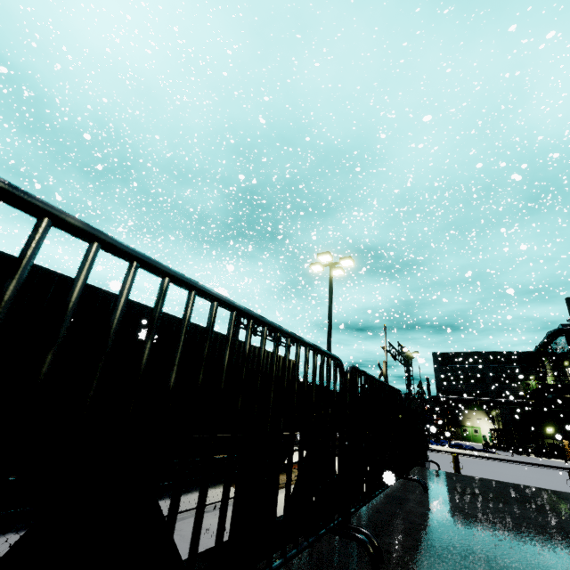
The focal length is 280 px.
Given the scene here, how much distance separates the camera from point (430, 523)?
2.07m

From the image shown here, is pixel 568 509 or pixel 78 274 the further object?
pixel 568 509

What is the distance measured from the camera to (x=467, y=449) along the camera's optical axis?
28.6 meters

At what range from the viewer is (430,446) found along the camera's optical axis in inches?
1136

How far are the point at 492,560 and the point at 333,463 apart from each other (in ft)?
3.49

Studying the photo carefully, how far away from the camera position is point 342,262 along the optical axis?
1546cm

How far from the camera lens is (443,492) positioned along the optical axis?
3070 millimetres

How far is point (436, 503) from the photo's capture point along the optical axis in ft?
8.52

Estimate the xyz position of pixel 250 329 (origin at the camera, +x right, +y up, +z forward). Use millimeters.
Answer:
(-125, -161, 1038)

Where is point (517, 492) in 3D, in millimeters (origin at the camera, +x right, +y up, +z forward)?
(2780, -2483, 3402)

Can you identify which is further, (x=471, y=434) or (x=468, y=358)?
(x=468, y=358)

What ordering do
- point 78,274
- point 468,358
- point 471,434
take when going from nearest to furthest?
point 78,274
point 471,434
point 468,358

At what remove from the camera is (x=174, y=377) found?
737 mm

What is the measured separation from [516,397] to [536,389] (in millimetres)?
10894

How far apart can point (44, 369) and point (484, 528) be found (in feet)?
9.61

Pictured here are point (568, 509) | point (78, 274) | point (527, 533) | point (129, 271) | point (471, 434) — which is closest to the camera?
point (78, 274)

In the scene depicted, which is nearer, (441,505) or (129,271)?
(129,271)

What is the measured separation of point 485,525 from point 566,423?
44.8 m

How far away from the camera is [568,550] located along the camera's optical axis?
182cm

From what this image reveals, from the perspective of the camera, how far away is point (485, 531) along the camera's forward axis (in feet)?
6.63

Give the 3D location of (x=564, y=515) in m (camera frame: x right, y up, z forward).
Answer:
(2.58, -2.13, 2.63)

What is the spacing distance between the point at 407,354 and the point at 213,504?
26863mm

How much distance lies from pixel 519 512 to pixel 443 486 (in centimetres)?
86
